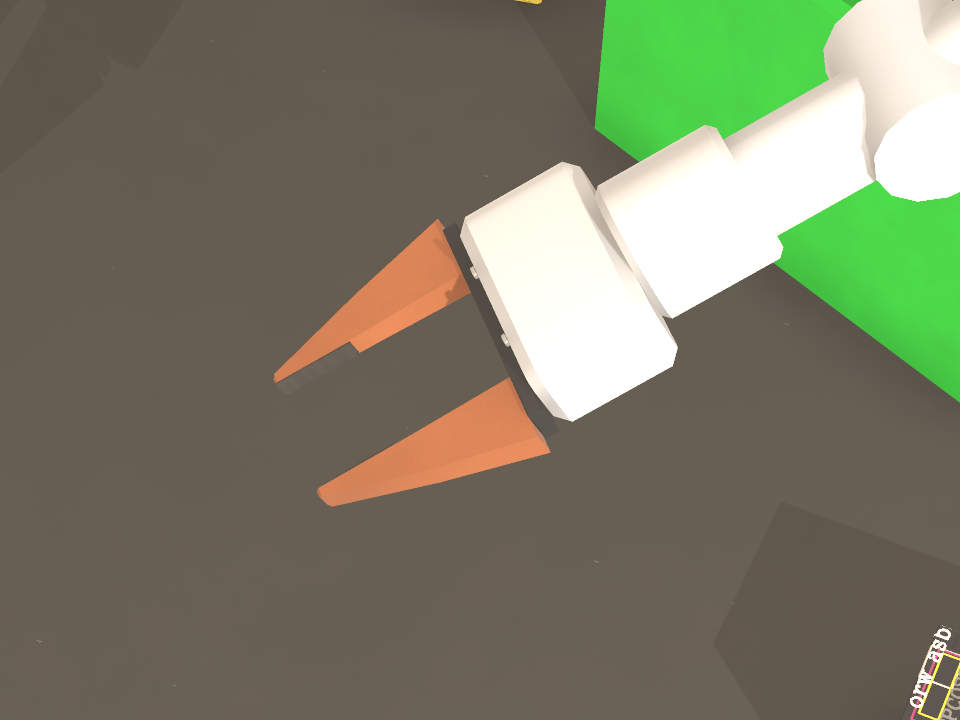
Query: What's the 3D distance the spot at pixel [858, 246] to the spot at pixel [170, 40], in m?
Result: 0.40
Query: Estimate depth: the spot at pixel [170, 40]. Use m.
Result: 1.39
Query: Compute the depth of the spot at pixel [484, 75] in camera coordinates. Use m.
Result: 1.38
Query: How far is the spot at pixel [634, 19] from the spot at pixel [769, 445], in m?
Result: 0.23
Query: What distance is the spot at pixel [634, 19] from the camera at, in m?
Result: 1.28
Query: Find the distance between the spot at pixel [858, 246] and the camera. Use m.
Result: 1.24
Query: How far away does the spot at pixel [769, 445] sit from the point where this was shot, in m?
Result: 1.22
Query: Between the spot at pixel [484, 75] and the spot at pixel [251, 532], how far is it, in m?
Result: 0.33
